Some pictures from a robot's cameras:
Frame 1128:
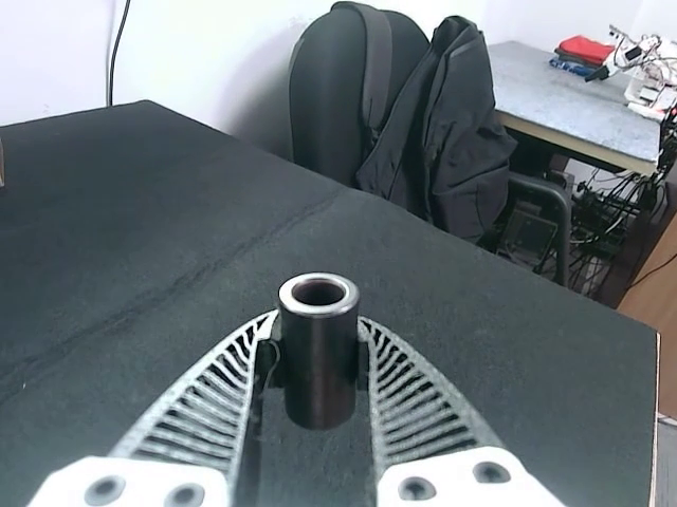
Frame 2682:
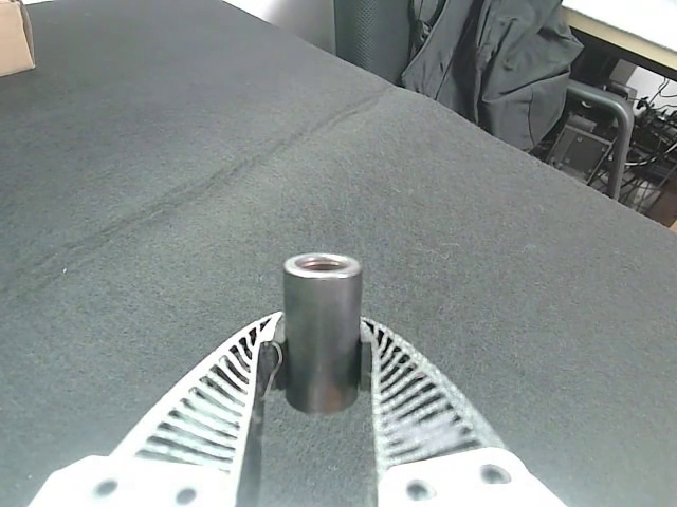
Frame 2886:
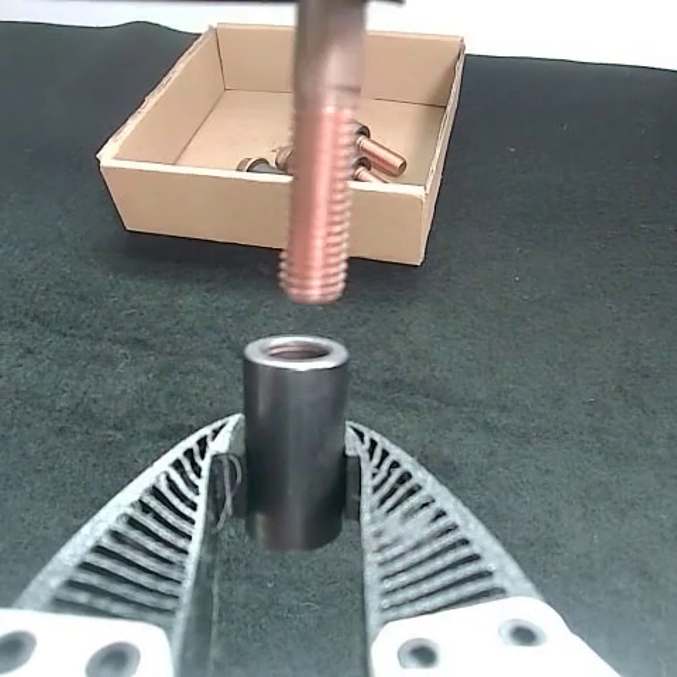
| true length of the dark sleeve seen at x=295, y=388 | 4.0 cm |
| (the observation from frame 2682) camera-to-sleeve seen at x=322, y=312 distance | 11.5 cm |
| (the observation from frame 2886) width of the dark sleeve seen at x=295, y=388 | 1.9 cm |
